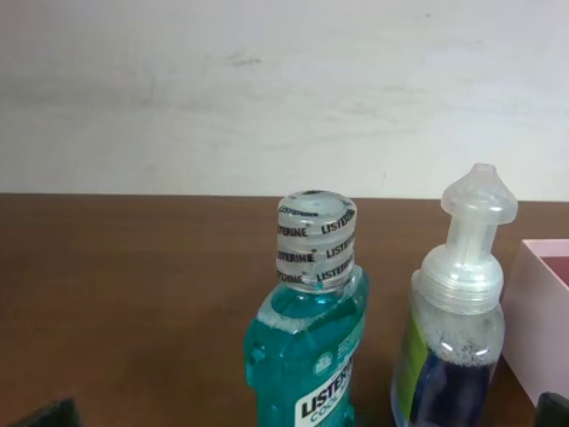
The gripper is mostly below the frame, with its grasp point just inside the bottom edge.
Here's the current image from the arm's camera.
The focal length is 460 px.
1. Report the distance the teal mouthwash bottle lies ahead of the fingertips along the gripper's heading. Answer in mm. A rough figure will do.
80 mm.
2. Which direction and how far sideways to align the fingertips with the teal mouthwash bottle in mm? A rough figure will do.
2 mm left.
